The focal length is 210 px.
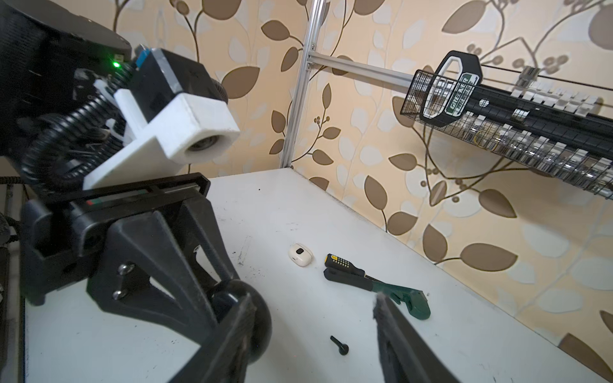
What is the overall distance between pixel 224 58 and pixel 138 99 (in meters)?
0.628

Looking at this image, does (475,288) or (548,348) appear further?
(475,288)

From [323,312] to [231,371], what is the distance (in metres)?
0.360

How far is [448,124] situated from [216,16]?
0.632m

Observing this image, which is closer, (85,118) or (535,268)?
(85,118)

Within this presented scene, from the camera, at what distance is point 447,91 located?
0.433m

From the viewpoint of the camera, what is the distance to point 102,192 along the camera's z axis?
0.123m

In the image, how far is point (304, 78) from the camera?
84.7 centimetres

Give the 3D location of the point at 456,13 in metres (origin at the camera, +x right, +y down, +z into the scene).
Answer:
(0.352, -0.401, 0.533)

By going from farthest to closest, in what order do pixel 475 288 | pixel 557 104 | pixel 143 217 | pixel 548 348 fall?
pixel 475 288 > pixel 548 348 > pixel 557 104 > pixel 143 217

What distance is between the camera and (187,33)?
1.778ft

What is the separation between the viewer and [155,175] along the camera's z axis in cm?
14.8

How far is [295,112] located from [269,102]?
12.4 cm

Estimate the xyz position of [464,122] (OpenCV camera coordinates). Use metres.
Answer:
(0.293, -0.115, 0.422)

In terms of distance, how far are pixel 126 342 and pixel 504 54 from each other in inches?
33.36

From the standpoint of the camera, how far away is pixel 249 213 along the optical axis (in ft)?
1.911

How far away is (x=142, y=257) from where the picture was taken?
11.7 centimetres

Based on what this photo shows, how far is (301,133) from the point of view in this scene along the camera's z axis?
91.7 centimetres

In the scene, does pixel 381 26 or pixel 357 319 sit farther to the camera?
pixel 381 26

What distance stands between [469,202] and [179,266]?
657 millimetres

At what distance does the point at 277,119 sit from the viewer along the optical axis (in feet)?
2.859

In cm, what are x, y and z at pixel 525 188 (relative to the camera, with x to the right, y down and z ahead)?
(48.5, 0.7, 49.3)

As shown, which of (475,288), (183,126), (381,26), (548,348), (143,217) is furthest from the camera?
(381,26)
